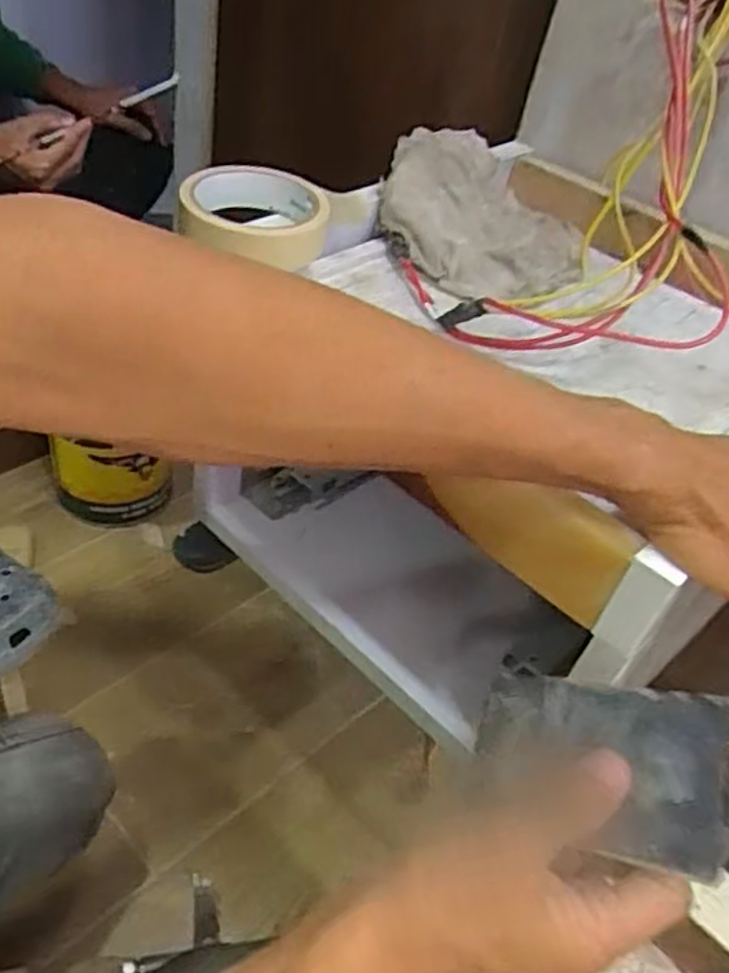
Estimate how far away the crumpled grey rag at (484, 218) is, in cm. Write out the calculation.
Edges: (403, 135), (560, 289)
Real size ≈ 16.5 cm
Apparent size = √((560 - 403)² + (289 - 135)²) = 220 px
Focal length ≈ 790 px
Depth = focal length · real size / apparent size = 790 · 16.5 / 220 = 59.2 cm
